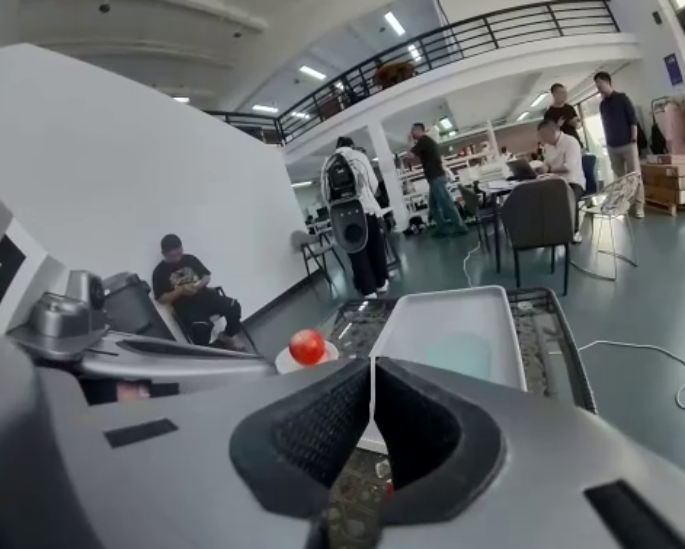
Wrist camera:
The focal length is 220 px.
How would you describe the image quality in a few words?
Wide-angle distortion, slightly soft, evenly lit
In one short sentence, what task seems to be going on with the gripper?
The gripper is closed and empty above a table, perhaps about to pick up the round red object or move it to the tray.
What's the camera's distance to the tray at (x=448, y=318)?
Roughly 1.5 ft from the viewpoint.
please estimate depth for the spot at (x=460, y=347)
1.2 ft or so.
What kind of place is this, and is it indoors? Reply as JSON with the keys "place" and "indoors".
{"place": "open workspace with a mezzanine", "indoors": true}
